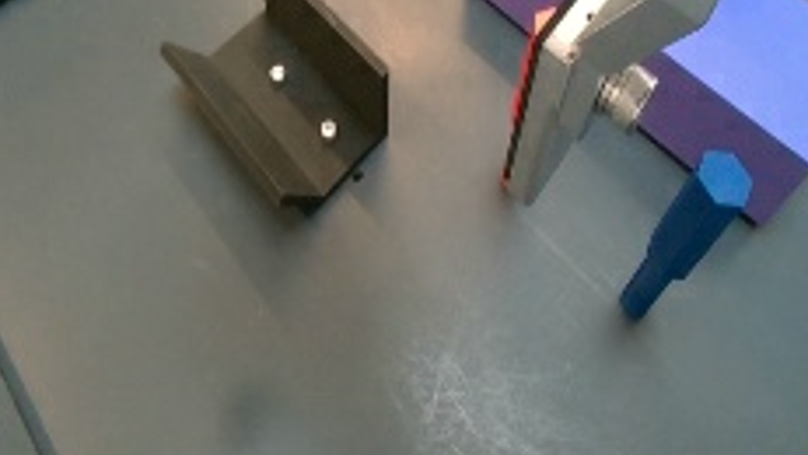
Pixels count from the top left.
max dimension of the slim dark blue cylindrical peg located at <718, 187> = 0.10 meters
